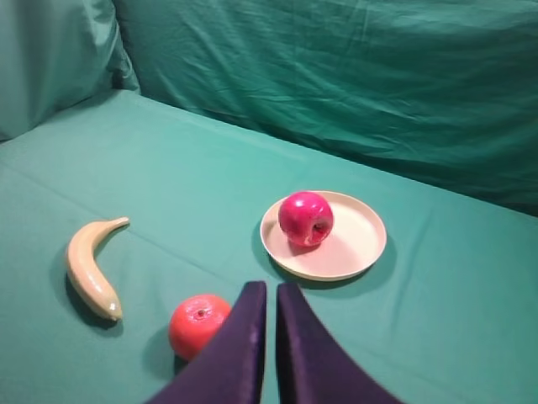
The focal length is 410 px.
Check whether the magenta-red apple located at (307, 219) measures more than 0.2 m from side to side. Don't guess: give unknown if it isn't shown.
No

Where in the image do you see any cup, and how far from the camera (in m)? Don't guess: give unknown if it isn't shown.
unknown

